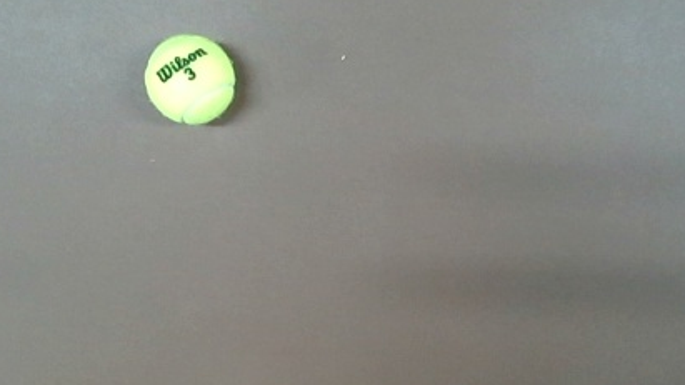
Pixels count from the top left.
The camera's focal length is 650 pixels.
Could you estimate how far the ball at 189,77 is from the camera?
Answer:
approx. 48 centimeters
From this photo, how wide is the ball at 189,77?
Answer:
approx. 7 centimeters
